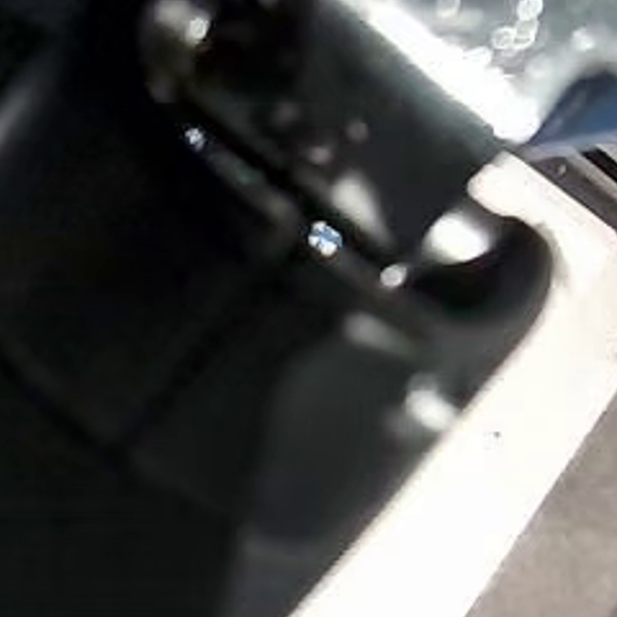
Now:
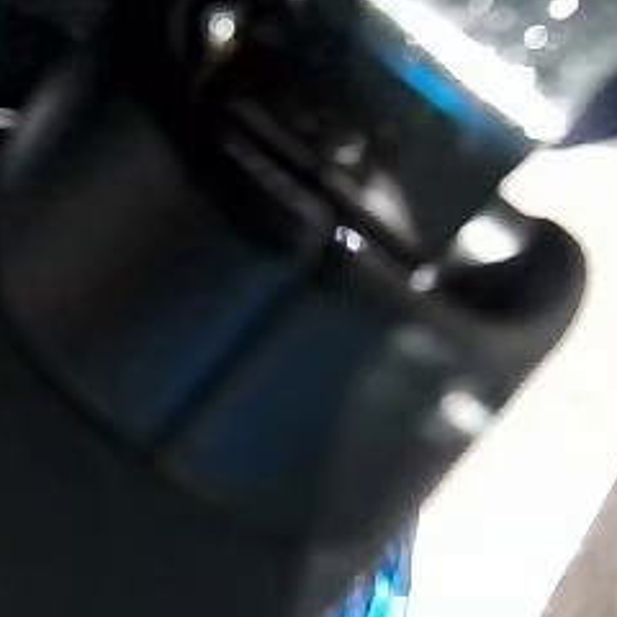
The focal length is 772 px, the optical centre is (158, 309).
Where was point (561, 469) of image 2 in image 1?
[479, 504]
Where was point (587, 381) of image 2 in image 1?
[512, 422]
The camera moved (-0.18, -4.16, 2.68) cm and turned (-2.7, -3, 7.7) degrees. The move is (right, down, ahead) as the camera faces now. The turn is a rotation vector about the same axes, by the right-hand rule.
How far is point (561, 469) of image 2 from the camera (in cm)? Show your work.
In image 1: (479, 504)
Lens distortion: small
With the camera's turn undone = (479, 504) rotated by (2.7, 3, -7.7) degrees = (545, 422)
Shift in y = 422 - 469 = -47 px
Pixels from centre = 422 - 309 = 113 px
Depth = (focal length * move down - pixels from centre * move ahead) / shift = (772 * (-4.16) - 113 * 2.68) / (-47) = (-3211.52 - 302.84) / (-47) = -3514.36 / (-47) = 74.8 cm
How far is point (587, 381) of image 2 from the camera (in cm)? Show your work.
In image 1: (512, 422)
Lens distortion: small
With the camera's turn undone = (512, 422) rotated by (2.7, 3, -7.7) degrees = (570, 336)
Shift in y = 336 - 381 = -45 px
Pixels from centre = 336 - 309 = 27 px
Depth = (focal length * move down - pixels from centre * move ahead) / shift = (772 * (-4.16) - 27 * 2.68) / (-45) = (-3211.52 - 72.36) / (-45) = -3283.88 / (-45) = 73.0 cm
